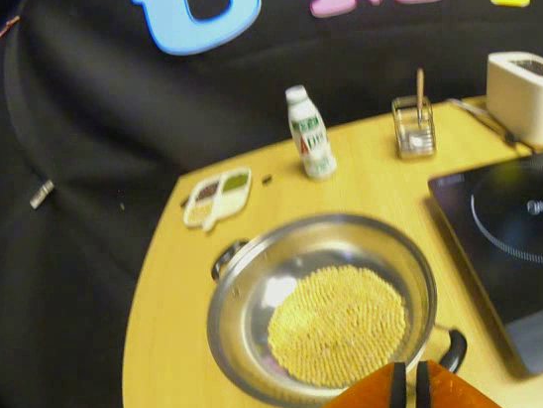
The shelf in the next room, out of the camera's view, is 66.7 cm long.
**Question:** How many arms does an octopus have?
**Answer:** An octopus has eight arms.

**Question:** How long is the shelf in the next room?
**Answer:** The shelf in the next room is 66.7 cm long.

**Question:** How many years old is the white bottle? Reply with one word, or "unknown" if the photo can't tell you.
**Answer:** Unknown

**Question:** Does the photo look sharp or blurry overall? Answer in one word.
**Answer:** Blurry

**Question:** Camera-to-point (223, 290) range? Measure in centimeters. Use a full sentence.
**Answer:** The camera sees point (223, 290) at a depth of 37.4 cm.

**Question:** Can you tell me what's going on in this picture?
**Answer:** A wide metal pan holding a round of yellow noodle-like food sits on a light wooden table, with a white bottle, a divided dish, a small wire basket and a black cooktop around it.

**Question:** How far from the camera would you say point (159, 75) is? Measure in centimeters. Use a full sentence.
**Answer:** Judging by eye, point (159, 75) is 77.0 cm from the camera.

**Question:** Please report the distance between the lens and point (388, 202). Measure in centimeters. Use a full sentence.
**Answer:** In this image, the depth of point (388, 202) is roughly 50.5 cm.

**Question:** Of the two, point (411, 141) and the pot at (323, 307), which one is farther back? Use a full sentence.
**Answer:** Of point (411, 141) and the pot at (323, 307), the more distant from the viewpoint is point (411, 141).

